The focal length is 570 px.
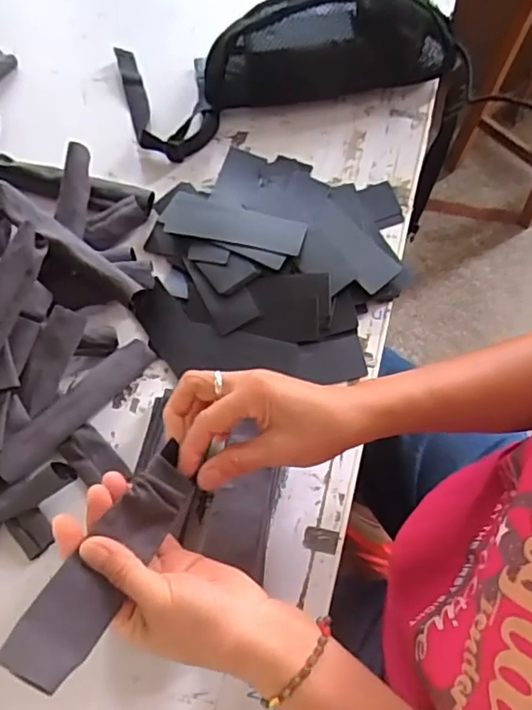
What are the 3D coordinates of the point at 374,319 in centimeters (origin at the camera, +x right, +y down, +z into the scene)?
(11.7, -3.2, 61.8)

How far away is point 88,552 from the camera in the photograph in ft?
1.118

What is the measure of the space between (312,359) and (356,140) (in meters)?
0.291

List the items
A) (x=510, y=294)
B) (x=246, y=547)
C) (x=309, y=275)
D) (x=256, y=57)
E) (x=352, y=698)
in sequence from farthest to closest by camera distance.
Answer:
(x=510, y=294), (x=256, y=57), (x=309, y=275), (x=246, y=547), (x=352, y=698)

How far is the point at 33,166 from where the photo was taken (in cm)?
71.5

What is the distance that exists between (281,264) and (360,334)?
11.0 cm

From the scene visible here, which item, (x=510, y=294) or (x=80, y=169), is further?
(x=510, y=294)

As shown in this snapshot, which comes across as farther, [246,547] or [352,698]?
[246,547]

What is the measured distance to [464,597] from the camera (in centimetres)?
34.7

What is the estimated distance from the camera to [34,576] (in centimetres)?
52.2

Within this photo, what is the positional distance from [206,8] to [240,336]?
64.4cm

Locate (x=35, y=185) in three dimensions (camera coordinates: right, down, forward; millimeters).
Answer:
(-261, -184, 708)

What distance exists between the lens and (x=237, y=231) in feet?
2.116

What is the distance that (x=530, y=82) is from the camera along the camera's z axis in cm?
160.4

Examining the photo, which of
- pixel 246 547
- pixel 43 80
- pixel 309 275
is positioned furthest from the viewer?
pixel 43 80

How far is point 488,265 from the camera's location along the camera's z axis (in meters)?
1.492

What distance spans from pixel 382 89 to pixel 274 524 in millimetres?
535

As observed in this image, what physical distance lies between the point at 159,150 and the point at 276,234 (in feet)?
0.648

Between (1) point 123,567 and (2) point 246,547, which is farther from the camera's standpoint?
(2) point 246,547

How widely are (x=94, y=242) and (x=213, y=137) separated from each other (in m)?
0.200

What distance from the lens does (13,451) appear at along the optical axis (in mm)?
535

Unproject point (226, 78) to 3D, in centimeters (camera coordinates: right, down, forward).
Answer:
(-4.3, -31.3, 74.0)

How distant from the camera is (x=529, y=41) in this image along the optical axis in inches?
56.03
